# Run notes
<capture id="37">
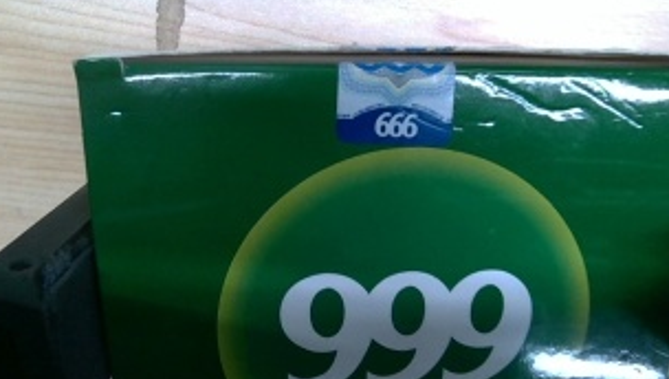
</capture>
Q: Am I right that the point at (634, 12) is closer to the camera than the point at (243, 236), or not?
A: nope
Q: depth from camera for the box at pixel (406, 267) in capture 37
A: 0.070 m
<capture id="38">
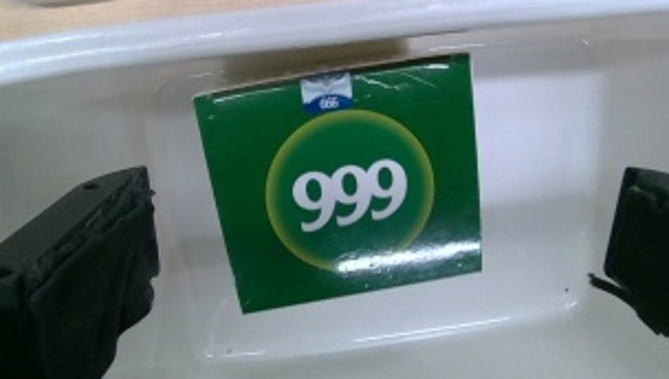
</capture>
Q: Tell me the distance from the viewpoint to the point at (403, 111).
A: 0.149 m
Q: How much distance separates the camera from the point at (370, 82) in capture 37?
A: 0.063 m
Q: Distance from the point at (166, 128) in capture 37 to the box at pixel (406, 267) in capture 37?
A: 0.039 m
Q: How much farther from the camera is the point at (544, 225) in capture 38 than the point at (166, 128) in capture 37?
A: 0.189 m
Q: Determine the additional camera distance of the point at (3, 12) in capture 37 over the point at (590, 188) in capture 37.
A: 0.074 m
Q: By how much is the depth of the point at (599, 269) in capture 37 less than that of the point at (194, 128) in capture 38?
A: 0.148 m
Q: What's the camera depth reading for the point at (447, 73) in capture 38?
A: 0.148 m
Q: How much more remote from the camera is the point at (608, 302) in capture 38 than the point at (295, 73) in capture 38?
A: 0.107 m
